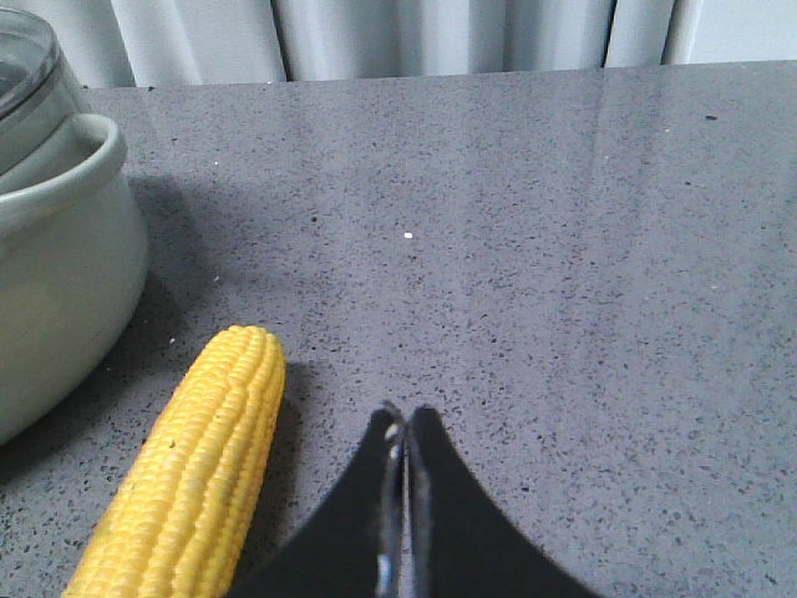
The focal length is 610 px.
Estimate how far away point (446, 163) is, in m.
0.456
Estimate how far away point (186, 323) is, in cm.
34.0
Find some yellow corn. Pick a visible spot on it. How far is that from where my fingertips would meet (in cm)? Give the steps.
Where the fingertips would meet: at (406, 451), depth ≈ 11.7 cm
Yellow corn: at (167, 541), depth ≈ 19.4 cm
Forward = object depth − fingertip depth = 19.4 − 11.7 = 7.7 cm
Right of the fingertips ≈ -7.5 cm
Down from the fingertips ≈ 4.9 cm
Straight-line distance = √(forward² + right² + down²) = √(7.7² + (-7.5)² + 4.9²) = 11.8 cm
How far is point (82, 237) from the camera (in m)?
0.266
